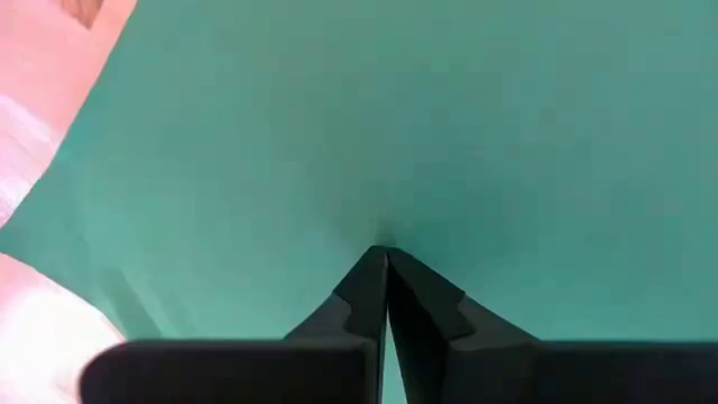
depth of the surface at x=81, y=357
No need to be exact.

0.13 meters

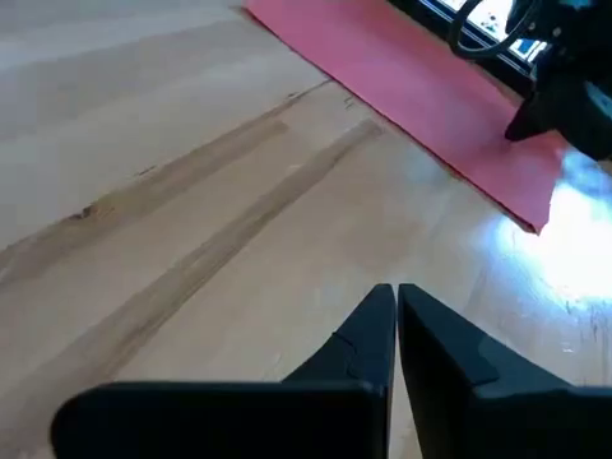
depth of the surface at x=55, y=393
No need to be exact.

0.13 meters

